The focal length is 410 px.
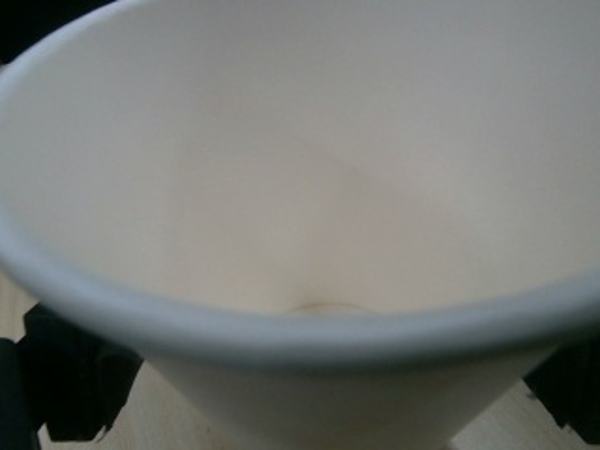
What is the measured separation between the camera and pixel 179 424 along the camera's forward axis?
123mm

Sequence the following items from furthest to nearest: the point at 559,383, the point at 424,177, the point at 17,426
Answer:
the point at 424,177 → the point at 559,383 → the point at 17,426

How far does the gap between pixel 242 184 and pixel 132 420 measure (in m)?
0.09

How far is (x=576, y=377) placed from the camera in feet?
0.23

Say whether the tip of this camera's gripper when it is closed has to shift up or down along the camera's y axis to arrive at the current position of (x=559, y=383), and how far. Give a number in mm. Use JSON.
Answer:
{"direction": "down", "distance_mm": 22}

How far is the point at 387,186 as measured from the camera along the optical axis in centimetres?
10.1

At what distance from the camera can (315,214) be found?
0.11m

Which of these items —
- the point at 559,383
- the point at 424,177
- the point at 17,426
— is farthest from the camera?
the point at 424,177

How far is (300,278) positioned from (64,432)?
0.07 metres

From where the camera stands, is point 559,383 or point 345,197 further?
point 345,197

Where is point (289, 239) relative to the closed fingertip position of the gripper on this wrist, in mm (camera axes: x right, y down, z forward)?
(-6, -2, 1)

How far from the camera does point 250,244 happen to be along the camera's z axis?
0.349 feet

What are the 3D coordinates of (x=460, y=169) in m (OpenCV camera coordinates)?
(0.034, -0.012, 0.089)

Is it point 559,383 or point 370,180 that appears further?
point 370,180

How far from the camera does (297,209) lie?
0.11 metres

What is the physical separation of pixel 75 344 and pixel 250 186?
53 millimetres

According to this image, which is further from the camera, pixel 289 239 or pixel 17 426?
pixel 289 239

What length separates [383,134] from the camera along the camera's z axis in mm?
97

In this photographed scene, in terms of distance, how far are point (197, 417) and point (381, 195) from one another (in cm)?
8.8

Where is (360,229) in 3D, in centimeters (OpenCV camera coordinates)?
(1.6, 0.1, 11.0)

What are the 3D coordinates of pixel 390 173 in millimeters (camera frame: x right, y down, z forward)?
(22, -13, 100)

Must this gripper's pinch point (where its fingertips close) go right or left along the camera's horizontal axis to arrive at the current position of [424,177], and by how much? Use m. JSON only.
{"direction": "right", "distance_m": 0.025}

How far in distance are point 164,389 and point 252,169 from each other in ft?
0.27

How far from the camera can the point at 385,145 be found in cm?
9.8

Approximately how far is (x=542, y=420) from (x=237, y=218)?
0.10 meters

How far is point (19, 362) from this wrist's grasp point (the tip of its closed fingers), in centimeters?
7.2

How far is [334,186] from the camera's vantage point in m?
0.11
